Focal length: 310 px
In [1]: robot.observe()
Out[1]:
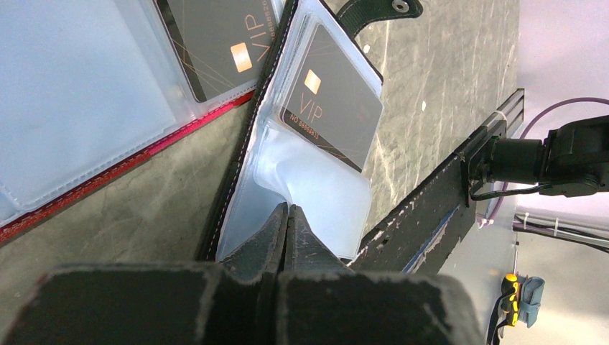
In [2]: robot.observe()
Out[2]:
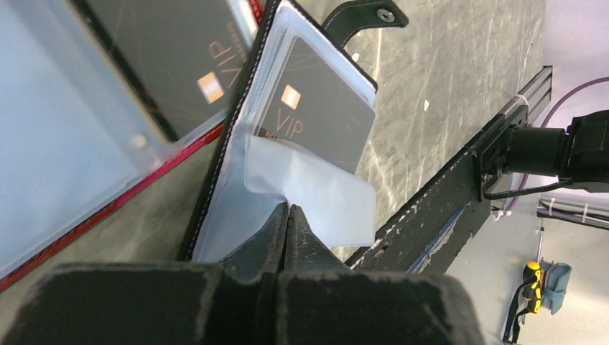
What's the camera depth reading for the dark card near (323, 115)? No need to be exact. 18 cm
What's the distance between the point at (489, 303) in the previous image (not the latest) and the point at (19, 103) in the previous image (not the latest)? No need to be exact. 75 cm
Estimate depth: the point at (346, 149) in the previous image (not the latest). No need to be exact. 19 cm
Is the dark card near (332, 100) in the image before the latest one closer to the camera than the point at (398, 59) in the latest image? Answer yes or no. Yes
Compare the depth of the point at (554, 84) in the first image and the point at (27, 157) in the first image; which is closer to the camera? The point at (27, 157) in the first image
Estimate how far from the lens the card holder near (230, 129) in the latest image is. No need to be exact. 14 cm
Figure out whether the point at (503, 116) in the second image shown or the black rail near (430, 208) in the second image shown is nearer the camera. The black rail near (430, 208) in the second image shown
